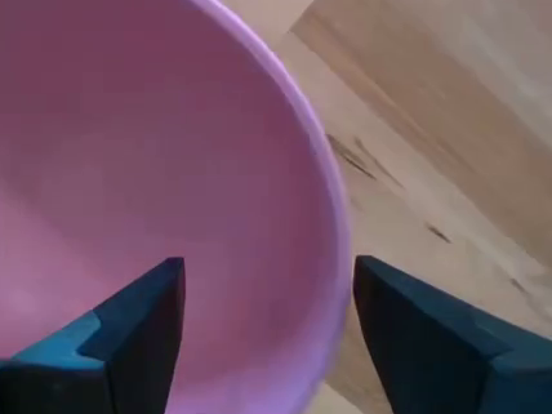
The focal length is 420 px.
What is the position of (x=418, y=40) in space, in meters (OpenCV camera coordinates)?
(0.050, -0.059, 0.155)

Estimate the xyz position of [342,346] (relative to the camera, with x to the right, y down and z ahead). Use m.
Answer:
(0.029, 0.063, 0.195)

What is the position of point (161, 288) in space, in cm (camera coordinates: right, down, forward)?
(-2.3, 1.6, 8.3)

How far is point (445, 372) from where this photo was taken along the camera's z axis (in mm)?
72

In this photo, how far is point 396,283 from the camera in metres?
0.09

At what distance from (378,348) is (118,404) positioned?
0.06 meters

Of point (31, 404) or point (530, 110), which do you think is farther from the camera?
point (530, 110)

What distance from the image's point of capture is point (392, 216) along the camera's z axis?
175 millimetres

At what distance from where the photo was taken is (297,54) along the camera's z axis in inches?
6.11

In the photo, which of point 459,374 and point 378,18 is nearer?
point 459,374

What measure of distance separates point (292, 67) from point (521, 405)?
13.0 cm

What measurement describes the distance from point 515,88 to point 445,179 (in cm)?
4.0

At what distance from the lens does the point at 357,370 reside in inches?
7.77

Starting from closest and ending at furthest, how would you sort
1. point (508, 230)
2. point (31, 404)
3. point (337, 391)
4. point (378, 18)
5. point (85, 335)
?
point (31, 404)
point (85, 335)
point (378, 18)
point (508, 230)
point (337, 391)

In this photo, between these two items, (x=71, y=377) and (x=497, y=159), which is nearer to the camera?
(x=71, y=377)

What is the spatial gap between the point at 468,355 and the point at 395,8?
126 millimetres

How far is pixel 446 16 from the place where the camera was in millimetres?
152

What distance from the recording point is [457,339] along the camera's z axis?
68 mm

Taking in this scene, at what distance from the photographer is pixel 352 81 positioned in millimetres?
159

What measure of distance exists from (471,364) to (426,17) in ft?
0.42

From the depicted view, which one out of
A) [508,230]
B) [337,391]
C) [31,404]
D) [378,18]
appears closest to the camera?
[31,404]

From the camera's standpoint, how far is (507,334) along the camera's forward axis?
70 mm

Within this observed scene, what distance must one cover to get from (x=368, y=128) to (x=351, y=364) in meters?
0.11
